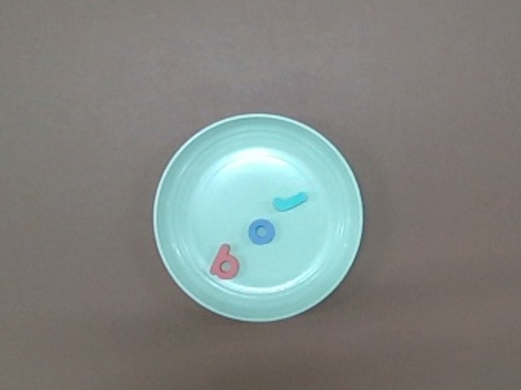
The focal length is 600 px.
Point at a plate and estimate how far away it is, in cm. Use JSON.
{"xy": [258, 201], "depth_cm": 58.3}
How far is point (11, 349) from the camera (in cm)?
58.3
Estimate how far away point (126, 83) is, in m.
0.571
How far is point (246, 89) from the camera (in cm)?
57.9
